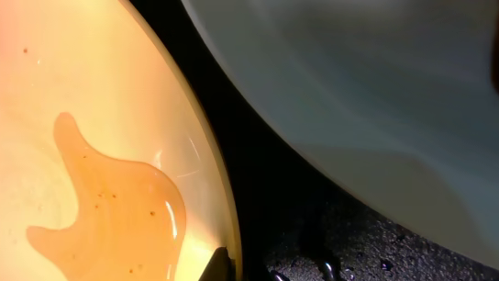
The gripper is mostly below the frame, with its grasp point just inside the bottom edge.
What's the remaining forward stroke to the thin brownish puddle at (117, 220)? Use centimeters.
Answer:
1.0 cm
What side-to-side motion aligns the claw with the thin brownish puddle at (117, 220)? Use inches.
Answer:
1.5 in to the left
